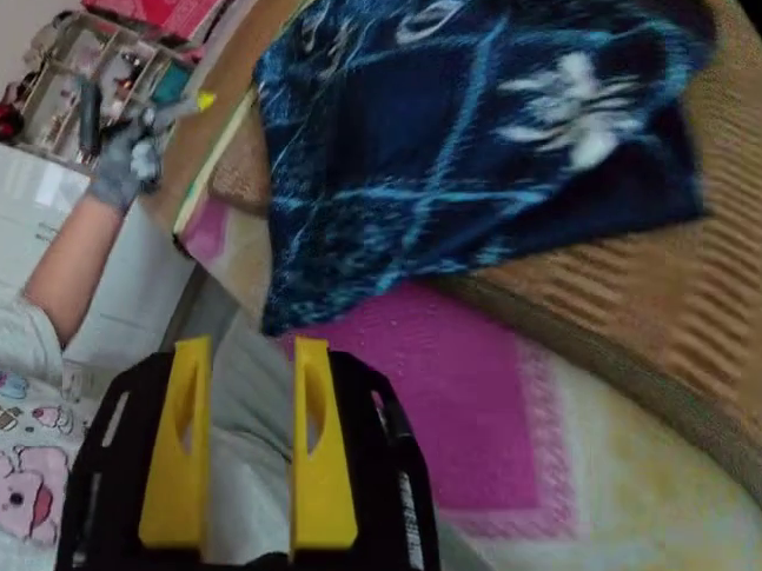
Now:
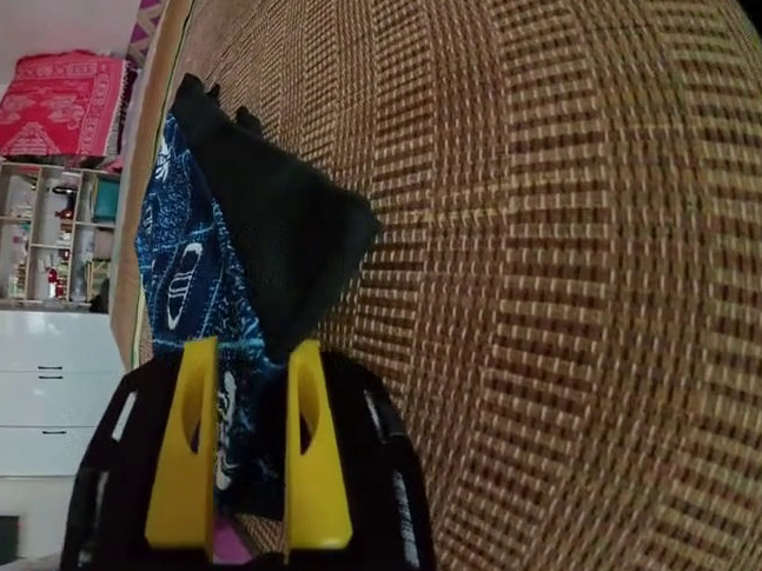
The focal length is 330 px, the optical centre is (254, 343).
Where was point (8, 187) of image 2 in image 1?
[77, 38]
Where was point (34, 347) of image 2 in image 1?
[42, 203]
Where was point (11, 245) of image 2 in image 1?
[56, 96]
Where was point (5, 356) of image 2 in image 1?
[9, 201]
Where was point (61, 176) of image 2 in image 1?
[136, 44]
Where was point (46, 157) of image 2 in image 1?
[129, 20]
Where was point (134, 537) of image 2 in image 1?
on the gripper
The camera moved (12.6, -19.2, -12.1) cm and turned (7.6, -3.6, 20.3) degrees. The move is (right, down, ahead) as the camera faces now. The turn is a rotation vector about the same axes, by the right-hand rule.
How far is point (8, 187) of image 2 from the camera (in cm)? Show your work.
Same point in image 1: (77, 38)
Lens distortion: too large to triangulate
Estimated depth ≈ 216.1 cm
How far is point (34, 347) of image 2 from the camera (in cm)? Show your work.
Same point in image 1: (42, 203)
Lens distortion: too large to triangulate
Estimated depth ≈ 208.0 cm
